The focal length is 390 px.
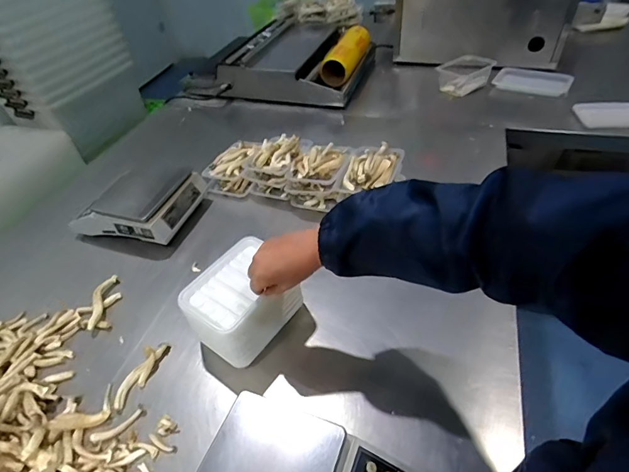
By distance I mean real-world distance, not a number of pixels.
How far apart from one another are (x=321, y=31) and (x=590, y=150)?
120.2 cm

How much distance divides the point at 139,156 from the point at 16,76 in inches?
59.27

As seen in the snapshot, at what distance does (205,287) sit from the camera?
591 millimetres

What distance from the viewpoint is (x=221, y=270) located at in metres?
0.612

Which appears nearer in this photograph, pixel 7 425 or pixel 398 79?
pixel 7 425

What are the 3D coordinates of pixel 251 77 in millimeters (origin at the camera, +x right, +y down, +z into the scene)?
(-211, -527, 1284)

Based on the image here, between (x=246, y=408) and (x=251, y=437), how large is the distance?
35mm

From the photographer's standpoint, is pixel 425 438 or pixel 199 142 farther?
pixel 199 142

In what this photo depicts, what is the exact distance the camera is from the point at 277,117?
4.315 ft

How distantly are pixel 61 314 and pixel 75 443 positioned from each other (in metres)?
0.249

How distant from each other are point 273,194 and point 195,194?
0.575 feet

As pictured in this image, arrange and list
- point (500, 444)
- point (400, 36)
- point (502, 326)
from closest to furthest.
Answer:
point (500, 444) → point (502, 326) → point (400, 36)

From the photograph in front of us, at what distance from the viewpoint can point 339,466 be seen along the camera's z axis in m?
0.421

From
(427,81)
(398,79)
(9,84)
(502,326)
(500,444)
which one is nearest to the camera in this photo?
(500,444)

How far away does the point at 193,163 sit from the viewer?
144.7 cm

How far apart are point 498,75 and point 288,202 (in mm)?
888

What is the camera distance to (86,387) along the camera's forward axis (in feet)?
1.993

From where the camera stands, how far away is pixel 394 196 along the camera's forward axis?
429 mm

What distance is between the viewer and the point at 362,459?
432 millimetres

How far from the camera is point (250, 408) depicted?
46.3cm

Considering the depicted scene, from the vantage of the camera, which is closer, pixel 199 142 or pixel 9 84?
pixel 199 142

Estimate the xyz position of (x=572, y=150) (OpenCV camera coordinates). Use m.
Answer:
(0.700, -0.231, 1.044)

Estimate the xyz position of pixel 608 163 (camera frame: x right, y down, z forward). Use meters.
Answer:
(0.795, -0.196, 1.042)
